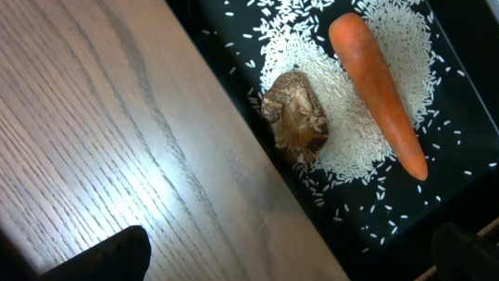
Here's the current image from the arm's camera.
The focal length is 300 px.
The approach depth from the fingertips to the smooth tapered orange carrot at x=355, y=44 is about 14.5 cm.
The scene depth at the shallow black tray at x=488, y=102 is 25.1 cm.
For a straight-on approach to the smooth tapered orange carrot, shift the end effector 4.4 cm right and 3.6 cm up.
